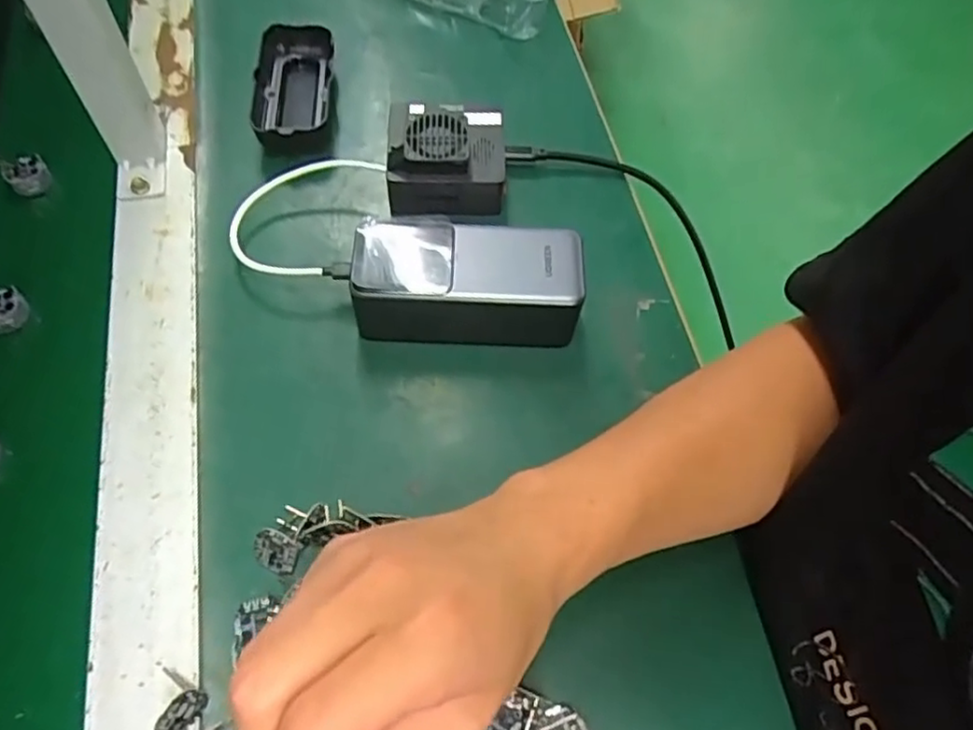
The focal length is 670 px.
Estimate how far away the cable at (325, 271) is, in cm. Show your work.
Edges: (234, 255), (385, 167)
Actual size ~ 11.1 cm
Apparent size = sqrt((385 - 234)**2 + (255 - 167)**2) = 175 px
Distance from the camera = focal length * actual size / apparent size = 670 * 11.1 / 175 = 42.5 cm
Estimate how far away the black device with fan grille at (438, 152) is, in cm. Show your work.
Edges: (386, 162), (506, 162)
Actual size ~ 8.0 cm
Apparent size = 506 - 386 = 120 px
Distance from the camera = focal length * actual size / apparent size = 670 * 8.0 / 120 = 44.7 cm
